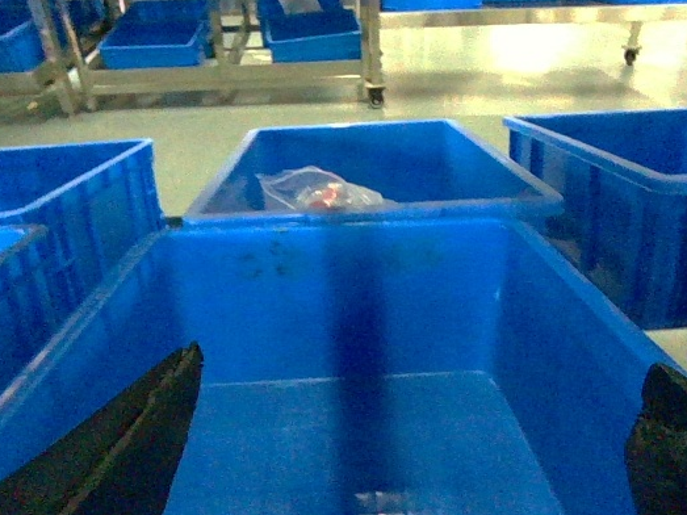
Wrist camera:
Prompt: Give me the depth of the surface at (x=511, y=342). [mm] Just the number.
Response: 441

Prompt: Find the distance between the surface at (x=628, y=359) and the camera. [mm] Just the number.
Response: 269

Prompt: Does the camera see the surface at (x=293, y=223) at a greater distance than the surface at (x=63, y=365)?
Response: Yes

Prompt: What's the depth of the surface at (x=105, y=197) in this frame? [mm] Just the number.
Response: 716

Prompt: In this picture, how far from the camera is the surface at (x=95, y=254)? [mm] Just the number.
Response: 674

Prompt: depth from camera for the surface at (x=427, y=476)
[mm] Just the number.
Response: 400

